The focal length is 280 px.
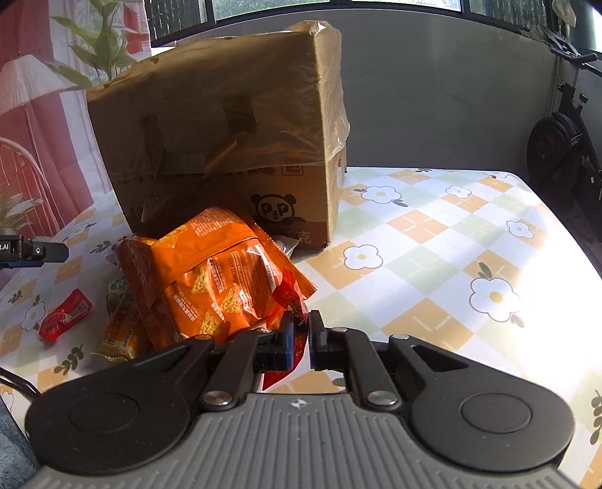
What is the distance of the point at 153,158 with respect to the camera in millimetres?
271

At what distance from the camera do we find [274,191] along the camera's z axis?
0.267 metres

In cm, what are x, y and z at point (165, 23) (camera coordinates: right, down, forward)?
(-83.9, -142.3, 119.4)

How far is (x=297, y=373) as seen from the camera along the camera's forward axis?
7.26 inches

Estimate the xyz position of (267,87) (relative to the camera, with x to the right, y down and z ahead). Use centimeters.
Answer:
(-2.5, -13.1, 20.2)

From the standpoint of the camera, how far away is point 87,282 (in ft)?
0.985

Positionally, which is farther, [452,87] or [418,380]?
[452,87]

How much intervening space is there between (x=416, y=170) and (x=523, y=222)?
0.709 feet

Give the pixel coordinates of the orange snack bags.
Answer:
(218,278)

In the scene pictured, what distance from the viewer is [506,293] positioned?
8.22 inches

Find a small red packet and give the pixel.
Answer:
(66, 314)

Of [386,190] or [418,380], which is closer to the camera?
[418,380]

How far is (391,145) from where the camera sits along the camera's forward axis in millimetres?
1448

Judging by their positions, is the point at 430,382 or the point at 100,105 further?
the point at 100,105

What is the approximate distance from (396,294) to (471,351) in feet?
0.279

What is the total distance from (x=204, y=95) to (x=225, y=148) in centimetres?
5.9

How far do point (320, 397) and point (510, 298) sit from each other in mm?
242

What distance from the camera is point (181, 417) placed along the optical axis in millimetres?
47

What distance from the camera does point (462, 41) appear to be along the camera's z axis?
3.258 ft
